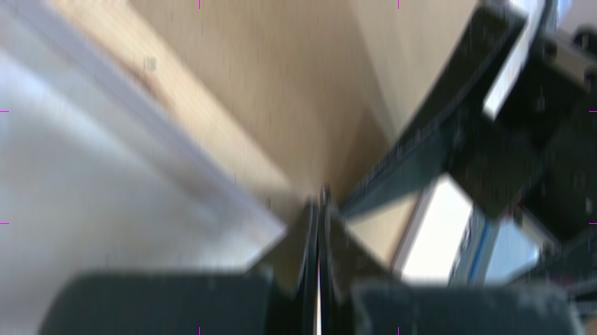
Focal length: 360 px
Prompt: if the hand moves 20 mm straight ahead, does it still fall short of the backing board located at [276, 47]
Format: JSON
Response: {"estimate": true}

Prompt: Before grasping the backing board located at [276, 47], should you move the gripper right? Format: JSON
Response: {"estimate": false}

